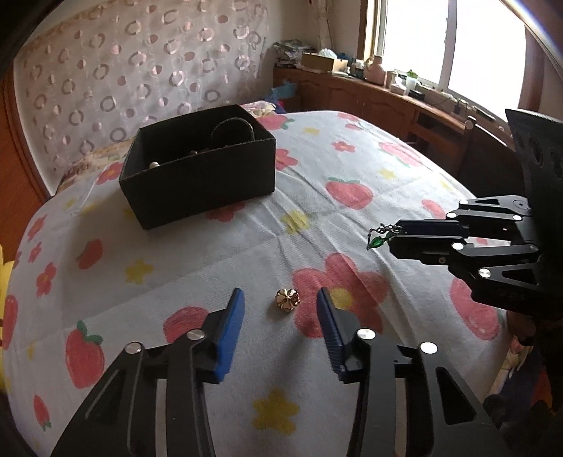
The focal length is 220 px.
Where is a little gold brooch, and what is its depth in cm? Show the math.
Position in the image: (288, 301)
Edges: (275, 301), (300, 299)
Size in the image = √((300 − 275)² + (301 − 299)²) = 25 px
Physical size ≈ 1.5 cm
Depth = focal length × physical size / size in the image = 220 × 1.5 / 25 = 13.2 cm
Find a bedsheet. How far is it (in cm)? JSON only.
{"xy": [352, 165], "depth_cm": 23.7}
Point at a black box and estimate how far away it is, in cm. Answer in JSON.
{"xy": [197, 165], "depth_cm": 14.2}
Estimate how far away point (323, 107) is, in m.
1.440
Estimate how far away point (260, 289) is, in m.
0.134
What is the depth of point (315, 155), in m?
0.248
